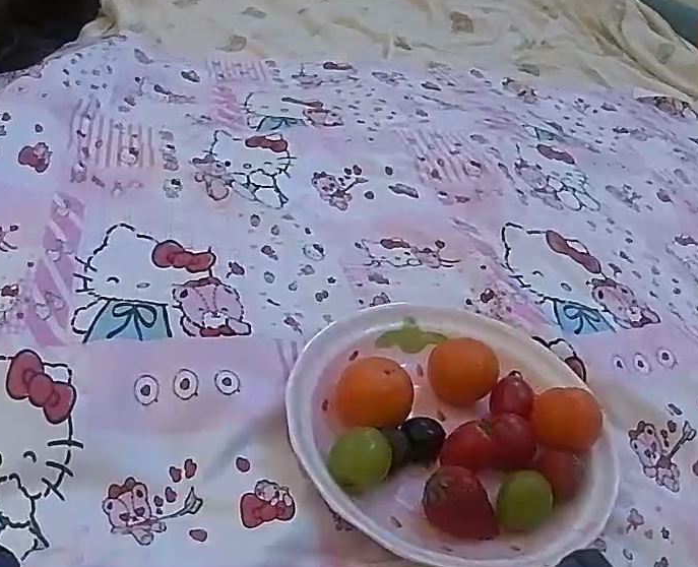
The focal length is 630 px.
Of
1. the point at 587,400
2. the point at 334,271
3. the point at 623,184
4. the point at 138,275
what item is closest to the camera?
the point at 587,400

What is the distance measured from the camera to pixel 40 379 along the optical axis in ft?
0.99

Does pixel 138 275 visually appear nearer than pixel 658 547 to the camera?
No

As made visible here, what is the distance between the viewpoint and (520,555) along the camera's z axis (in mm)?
288

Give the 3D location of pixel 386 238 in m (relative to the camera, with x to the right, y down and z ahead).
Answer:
(0.031, -0.037, 0.512)

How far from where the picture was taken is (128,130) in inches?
22.22

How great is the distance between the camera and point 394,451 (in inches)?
12.80

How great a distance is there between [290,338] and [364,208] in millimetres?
196

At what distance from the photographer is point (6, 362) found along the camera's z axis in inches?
11.94

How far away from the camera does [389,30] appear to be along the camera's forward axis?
3.595ft

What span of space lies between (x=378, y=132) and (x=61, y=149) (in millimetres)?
328

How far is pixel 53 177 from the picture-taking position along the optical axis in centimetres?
45.6

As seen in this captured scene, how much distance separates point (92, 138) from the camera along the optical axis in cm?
52.0

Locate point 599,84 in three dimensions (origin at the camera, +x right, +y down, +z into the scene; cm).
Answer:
(46.8, -37.8, 106.0)

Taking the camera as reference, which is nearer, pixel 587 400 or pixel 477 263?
pixel 587 400

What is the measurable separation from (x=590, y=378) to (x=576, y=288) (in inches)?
4.30

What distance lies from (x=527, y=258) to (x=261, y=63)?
1.805ft

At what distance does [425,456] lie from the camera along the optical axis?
33.5cm

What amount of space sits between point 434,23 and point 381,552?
1161 mm

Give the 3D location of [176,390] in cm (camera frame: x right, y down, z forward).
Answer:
(-9.5, 5.8, 33.0)

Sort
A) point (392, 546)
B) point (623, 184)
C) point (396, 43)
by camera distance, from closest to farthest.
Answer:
1. point (392, 546)
2. point (623, 184)
3. point (396, 43)

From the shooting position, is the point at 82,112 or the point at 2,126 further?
the point at 82,112

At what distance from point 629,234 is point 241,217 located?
0.37 m
